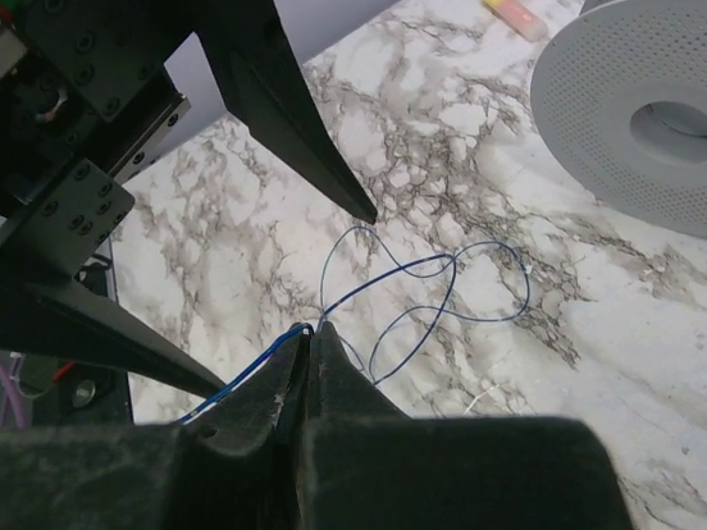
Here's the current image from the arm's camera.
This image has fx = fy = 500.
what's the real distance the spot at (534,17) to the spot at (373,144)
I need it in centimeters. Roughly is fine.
23 centimeters.
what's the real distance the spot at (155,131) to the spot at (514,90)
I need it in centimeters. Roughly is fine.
45 centimeters.
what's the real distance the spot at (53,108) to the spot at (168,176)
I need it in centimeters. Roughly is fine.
58 centimeters.
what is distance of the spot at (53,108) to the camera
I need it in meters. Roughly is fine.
0.14 meters.
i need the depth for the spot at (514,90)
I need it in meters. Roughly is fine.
0.54 meters.
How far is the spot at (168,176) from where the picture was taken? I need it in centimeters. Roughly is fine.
70 centimeters.
